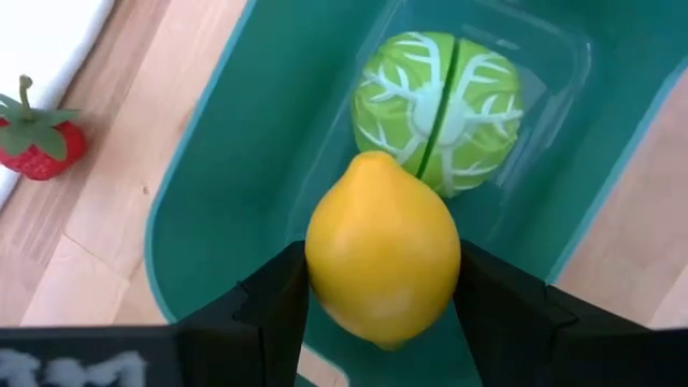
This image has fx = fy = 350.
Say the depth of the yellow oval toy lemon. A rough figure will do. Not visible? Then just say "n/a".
The depth at the yellow oval toy lemon is 8 centimetres.
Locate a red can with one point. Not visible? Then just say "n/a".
n/a
